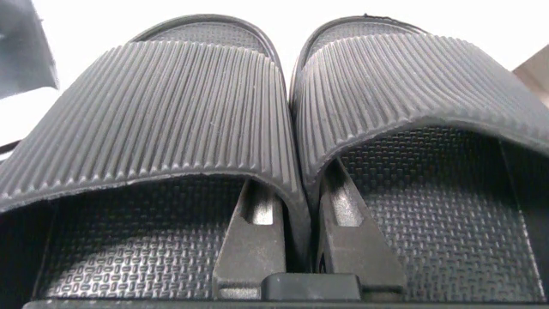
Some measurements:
**how far away is the surface at column 457, row 183 from the surface at column 414, row 168
A rough figure will do.**
~0.02 m

**please estimate depth for the surface at column 457, row 183
A rough figure will do.**
~0.13 m

**camera to the surface at column 414, row 168 distance pls
A rough figure will do.**
~0.13 m

**Give me the depth of the surface at column 409, row 180. A rough figure will do.**
~0.13 m

